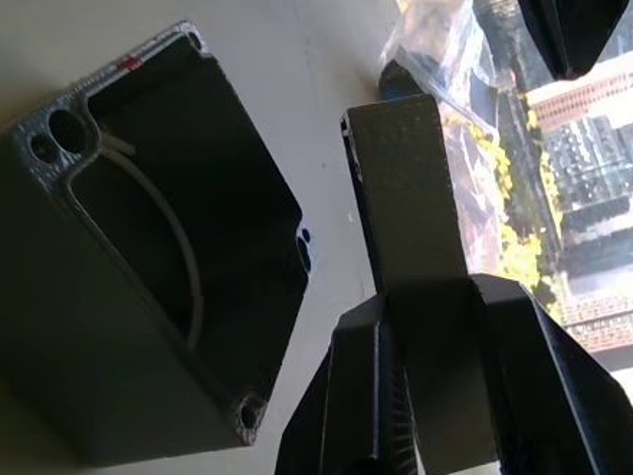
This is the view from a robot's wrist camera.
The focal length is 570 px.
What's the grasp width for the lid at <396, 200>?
1.5 cm
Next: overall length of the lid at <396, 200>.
6.5 cm
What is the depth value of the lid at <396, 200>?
9.4 cm
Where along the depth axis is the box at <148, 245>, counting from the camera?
14.8 cm
